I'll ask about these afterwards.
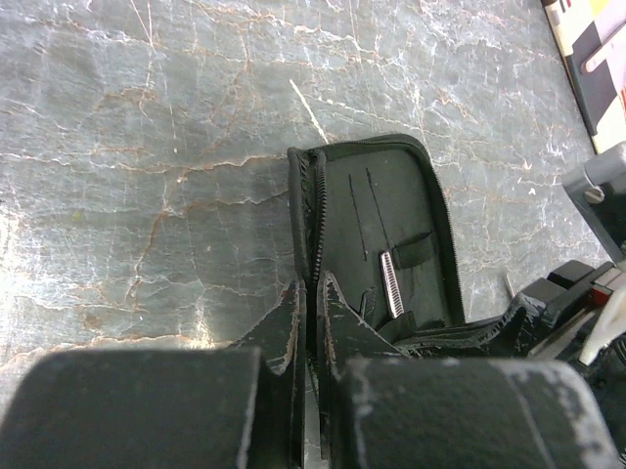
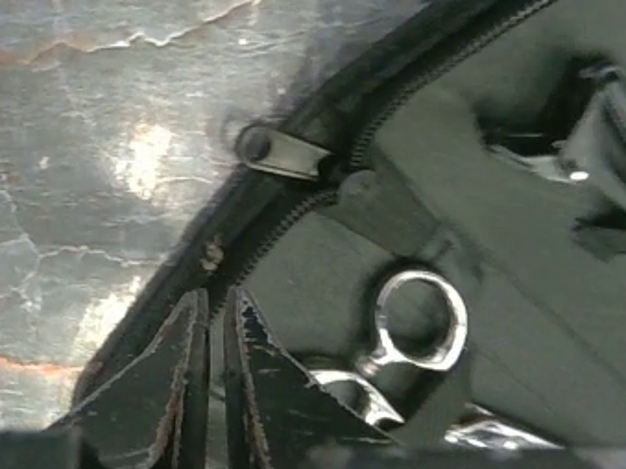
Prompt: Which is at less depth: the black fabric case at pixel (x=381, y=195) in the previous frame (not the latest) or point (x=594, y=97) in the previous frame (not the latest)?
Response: black fabric case at pixel (x=381, y=195) in the previous frame (not the latest)

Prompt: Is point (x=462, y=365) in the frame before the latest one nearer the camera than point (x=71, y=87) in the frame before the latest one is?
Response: Yes.

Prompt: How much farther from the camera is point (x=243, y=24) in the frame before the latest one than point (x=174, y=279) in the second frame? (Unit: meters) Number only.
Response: 0.04

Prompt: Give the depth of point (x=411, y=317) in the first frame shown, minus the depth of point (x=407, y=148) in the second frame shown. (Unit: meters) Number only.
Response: 0.07

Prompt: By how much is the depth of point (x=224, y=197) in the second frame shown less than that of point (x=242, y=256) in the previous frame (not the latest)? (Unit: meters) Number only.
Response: 0.04

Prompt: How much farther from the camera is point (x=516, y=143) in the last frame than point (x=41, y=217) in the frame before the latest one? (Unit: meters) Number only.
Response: 0.03

